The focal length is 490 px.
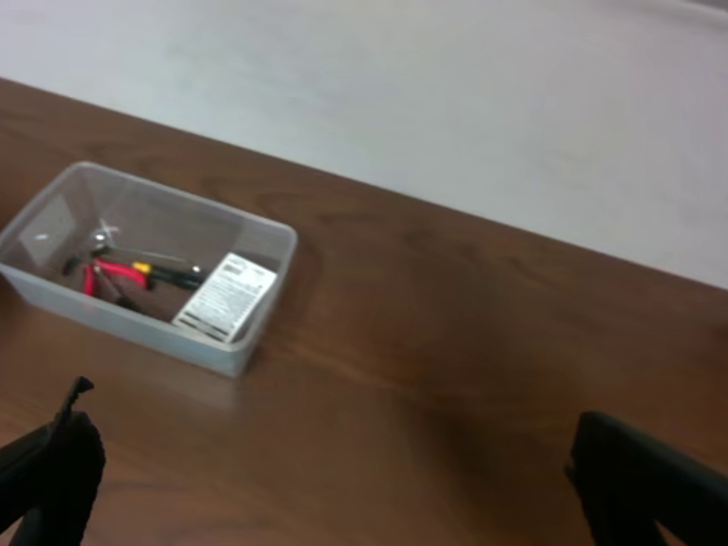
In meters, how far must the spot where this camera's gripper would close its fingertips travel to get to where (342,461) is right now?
0.49

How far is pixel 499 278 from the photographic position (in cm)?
75.3

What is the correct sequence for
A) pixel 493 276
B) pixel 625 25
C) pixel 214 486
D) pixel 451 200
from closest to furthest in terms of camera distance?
pixel 214 486 < pixel 625 25 < pixel 493 276 < pixel 451 200

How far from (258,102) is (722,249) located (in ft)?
2.43

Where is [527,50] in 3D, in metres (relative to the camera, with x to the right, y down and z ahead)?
(0.203, -0.278, 0.626)

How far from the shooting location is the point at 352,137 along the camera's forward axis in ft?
2.55

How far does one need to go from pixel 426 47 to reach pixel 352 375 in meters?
0.44

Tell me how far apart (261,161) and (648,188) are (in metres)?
0.59

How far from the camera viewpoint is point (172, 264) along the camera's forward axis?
67.1 centimetres

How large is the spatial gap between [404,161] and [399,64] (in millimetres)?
157

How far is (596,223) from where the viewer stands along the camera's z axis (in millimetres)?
784

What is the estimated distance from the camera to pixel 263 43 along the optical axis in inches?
27.47

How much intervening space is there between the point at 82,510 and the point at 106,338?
1.891ft

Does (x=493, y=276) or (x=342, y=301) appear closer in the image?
(x=342, y=301)

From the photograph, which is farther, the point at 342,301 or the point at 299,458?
the point at 342,301

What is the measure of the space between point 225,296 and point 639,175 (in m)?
0.59

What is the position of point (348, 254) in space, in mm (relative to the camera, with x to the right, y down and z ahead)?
(-25, -28, 736)

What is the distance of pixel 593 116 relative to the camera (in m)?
0.67

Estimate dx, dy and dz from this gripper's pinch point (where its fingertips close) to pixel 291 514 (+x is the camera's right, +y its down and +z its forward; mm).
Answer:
(-70, 220, 417)

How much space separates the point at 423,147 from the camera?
76.2 cm

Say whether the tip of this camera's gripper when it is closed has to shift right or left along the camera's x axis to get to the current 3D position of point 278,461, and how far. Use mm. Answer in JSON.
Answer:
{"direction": "left", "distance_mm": 89}

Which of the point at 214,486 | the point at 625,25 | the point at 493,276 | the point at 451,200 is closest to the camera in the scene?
the point at 214,486

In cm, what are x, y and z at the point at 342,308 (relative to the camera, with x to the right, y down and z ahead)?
(-3.1, 4.9, 67.6)

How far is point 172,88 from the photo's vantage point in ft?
2.60

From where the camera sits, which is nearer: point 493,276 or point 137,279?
point 137,279

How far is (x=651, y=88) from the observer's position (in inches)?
24.60

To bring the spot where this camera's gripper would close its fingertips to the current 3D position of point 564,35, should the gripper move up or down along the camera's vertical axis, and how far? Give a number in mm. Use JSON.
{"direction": "up", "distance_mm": 320}
